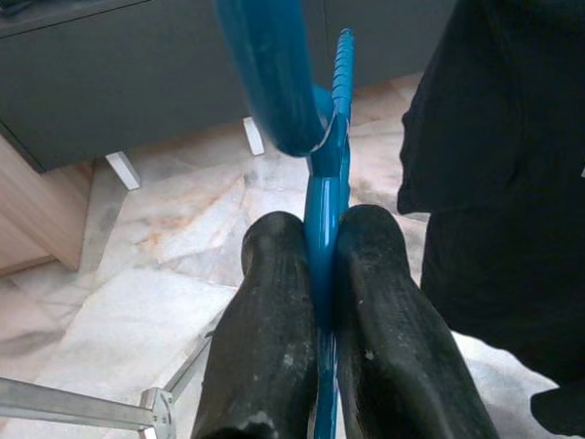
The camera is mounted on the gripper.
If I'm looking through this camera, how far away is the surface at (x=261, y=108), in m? Maybe 0.069 meters.
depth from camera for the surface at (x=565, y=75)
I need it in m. It's 0.232 meters away.
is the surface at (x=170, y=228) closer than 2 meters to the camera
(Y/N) Y
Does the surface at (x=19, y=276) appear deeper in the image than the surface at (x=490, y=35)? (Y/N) Y
